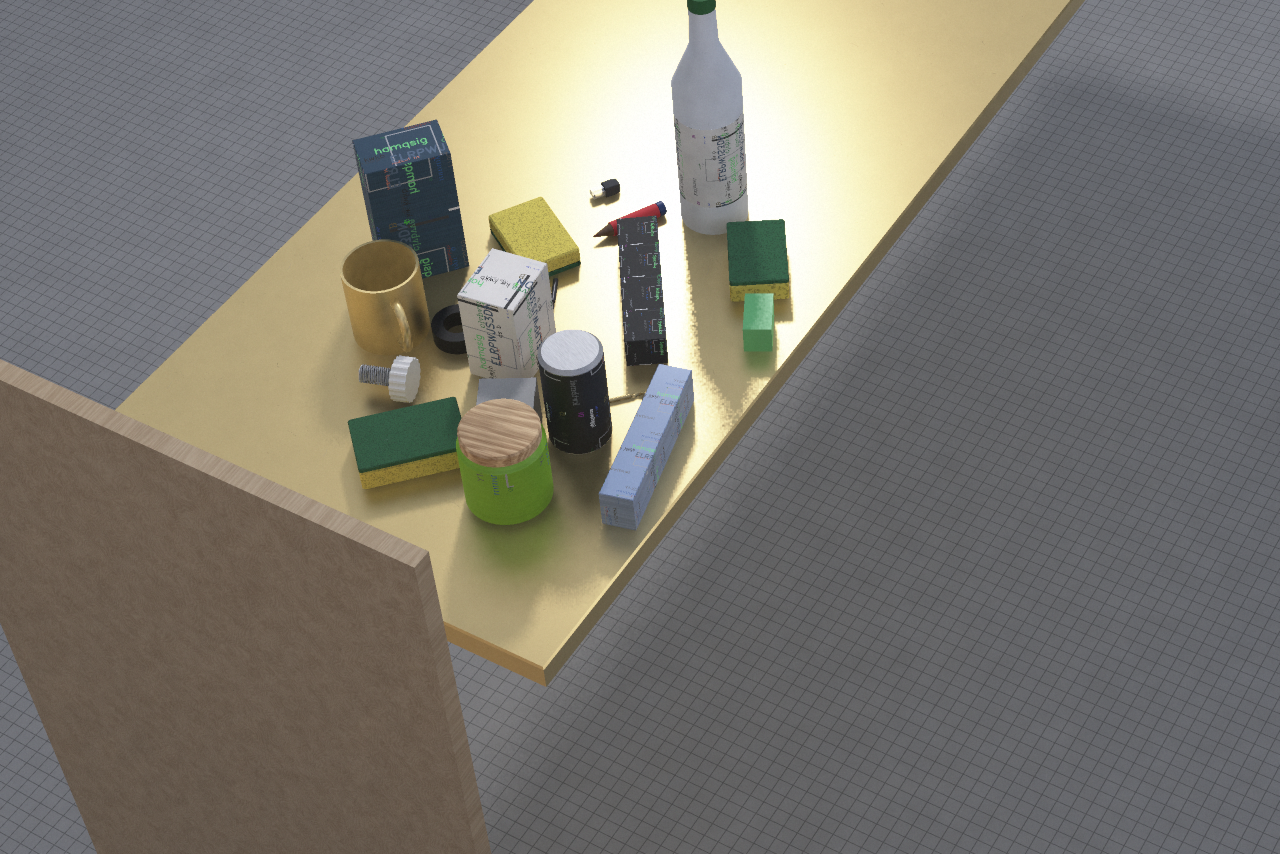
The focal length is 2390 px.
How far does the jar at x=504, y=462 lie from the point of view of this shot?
I'd estimate 2.31 m.
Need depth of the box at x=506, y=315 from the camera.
Approximately 2.44 m.
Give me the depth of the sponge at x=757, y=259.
Somewhere near 2.58 m.
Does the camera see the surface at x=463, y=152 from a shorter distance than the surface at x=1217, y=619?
Yes
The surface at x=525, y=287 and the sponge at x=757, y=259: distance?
About 0.28 m.
